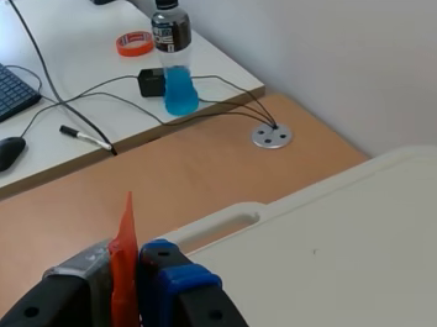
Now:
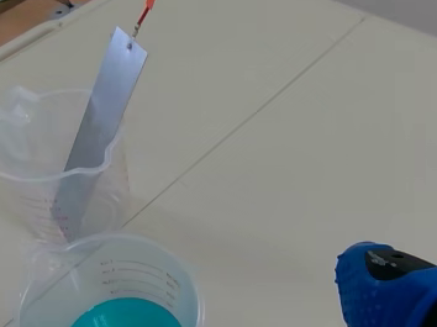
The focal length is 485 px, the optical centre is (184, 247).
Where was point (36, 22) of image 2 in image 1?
[234, 139]
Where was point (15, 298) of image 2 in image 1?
out of view
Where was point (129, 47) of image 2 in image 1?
out of view
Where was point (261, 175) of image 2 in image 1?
out of view
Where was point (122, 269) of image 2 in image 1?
out of view
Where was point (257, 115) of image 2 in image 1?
out of view
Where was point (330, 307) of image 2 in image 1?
out of view
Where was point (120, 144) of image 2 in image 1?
out of view
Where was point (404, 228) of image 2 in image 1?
out of view
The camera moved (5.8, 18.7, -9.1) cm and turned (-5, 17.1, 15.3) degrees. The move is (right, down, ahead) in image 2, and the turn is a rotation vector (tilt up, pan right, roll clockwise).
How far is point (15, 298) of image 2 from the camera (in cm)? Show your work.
Match in image 1: out of view, so can't triangulate
Depth ~ 35.2 cm
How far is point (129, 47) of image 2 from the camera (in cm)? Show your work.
Match in image 1: out of view, so can't triangulate
Depth ~ 30.5 cm
